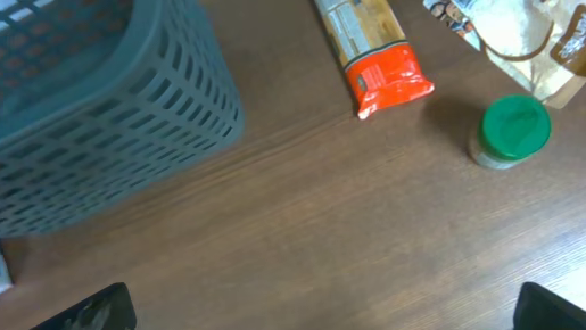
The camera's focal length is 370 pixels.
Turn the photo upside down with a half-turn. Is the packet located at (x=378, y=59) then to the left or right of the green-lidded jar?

right

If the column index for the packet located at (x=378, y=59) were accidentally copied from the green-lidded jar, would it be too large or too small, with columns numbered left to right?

too large

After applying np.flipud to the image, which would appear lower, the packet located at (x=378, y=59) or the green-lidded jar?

the packet

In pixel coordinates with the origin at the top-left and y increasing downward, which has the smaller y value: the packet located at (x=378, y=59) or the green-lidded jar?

the packet

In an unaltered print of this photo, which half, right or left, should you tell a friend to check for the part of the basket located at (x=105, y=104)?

left

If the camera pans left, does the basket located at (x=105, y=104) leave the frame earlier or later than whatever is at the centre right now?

later

